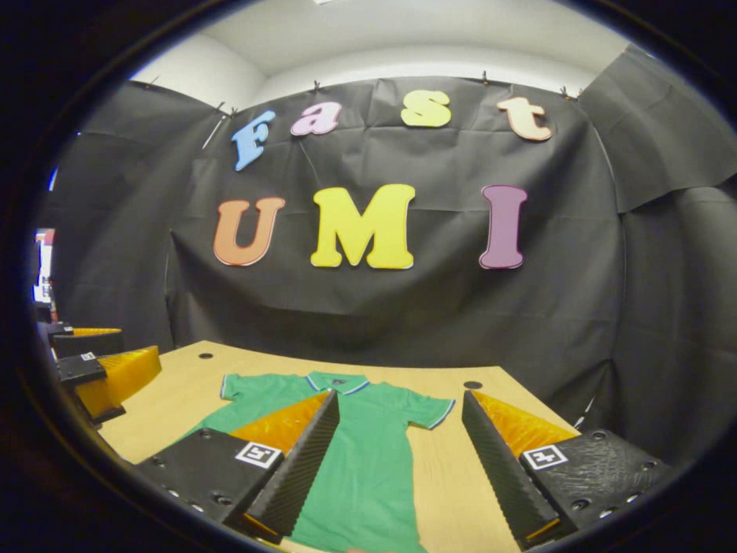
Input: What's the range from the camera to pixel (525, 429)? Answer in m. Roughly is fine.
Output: 0.08 m
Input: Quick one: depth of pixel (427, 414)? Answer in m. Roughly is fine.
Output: 0.46 m
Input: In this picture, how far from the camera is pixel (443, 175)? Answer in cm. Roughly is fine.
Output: 76 cm
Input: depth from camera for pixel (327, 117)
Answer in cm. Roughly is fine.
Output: 86 cm
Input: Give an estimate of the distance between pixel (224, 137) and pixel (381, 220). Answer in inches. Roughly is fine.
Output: 42 in
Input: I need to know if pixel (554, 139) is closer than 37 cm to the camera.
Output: no
